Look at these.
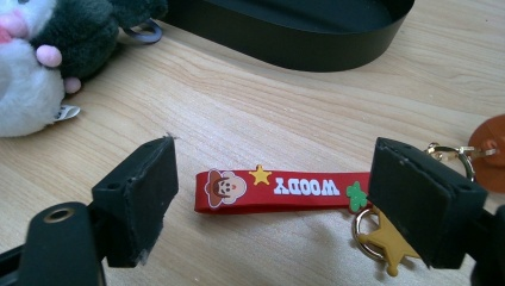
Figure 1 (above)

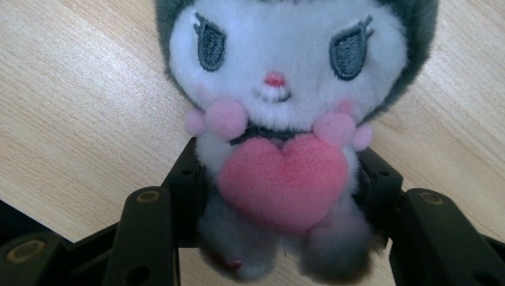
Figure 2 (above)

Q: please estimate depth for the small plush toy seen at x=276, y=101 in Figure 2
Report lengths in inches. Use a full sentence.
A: The camera is separated from the small plush toy seen at x=276, y=101 in Figure 2 by 2.1 in.
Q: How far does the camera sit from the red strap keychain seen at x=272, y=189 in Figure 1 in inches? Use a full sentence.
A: Along the camera's viewing axis, the red strap keychain seen at x=272, y=189 in Figure 1 is 4.4 in out.
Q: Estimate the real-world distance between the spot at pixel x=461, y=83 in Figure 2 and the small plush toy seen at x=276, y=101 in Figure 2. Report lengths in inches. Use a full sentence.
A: The distance separating the spot at pixel x=461, y=83 in Figure 2 and the small plush toy seen at x=276, y=101 in Figure 2 is roughly 3.7 in.
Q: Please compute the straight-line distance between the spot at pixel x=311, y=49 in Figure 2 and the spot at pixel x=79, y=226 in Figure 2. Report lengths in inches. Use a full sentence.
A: The straight-line distance between the spot at pixel x=311, y=49 in Figure 2 and the spot at pixel x=79, y=226 in Figure 2 is 5.1 in.
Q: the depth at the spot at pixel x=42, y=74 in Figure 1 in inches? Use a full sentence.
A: The estimated depth of the spot at pixel x=42, y=74 in Figure 1 from the camera is 4.8 in.
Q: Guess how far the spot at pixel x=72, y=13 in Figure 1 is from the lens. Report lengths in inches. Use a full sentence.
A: Relative to the camera, the spot at pixel x=72, y=13 in Figure 1 sits at a depth of 5.1 in.
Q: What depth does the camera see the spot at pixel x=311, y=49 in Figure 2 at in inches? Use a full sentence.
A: From the lens, the spot at pixel x=311, y=49 in Figure 2 is about 1.9 in away.
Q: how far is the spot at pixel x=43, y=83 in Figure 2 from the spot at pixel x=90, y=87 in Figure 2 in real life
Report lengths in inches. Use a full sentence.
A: In the real scene, the spot at pixel x=90, y=87 in Figure 2 and the spot at pixel x=43, y=83 in Figure 2 are separated by 0.8 in, point to point.
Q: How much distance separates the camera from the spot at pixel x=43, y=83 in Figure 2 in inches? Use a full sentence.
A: The spot at pixel x=43, y=83 in Figure 2 lies at roughly 4.1 in from the camera.
